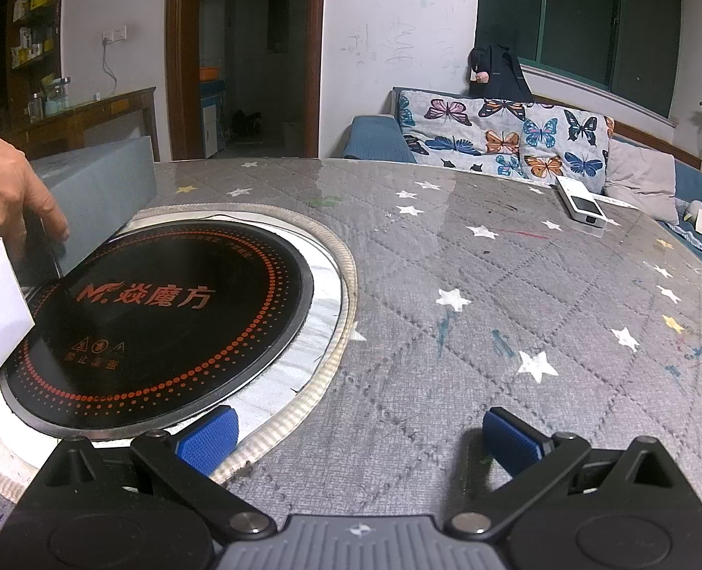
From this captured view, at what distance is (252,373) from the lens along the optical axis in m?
0.174

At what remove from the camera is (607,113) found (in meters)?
2.173

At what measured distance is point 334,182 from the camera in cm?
41.0

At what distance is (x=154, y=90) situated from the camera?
174.3 centimetres

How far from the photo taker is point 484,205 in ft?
1.236

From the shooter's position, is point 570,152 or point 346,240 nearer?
point 346,240

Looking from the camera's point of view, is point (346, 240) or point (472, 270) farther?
point (346, 240)

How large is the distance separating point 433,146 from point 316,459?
1695mm

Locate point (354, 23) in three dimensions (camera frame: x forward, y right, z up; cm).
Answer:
(159.5, 0.8, 135.6)

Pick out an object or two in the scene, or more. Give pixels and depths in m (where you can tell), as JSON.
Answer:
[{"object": "round induction cooktop", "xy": [157, 320], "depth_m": 0.205}, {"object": "grey box", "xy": [101, 188]}]

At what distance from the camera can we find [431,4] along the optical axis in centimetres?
151.7

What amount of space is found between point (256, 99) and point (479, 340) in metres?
3.822

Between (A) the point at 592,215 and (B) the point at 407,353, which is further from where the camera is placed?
(A) the point at 592,215

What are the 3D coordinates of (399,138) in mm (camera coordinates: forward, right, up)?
(1307, 176, 544)

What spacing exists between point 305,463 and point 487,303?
0.149m

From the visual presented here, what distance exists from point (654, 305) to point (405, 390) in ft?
0.777

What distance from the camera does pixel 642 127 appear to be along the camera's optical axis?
7.119 feet

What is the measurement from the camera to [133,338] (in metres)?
0.190
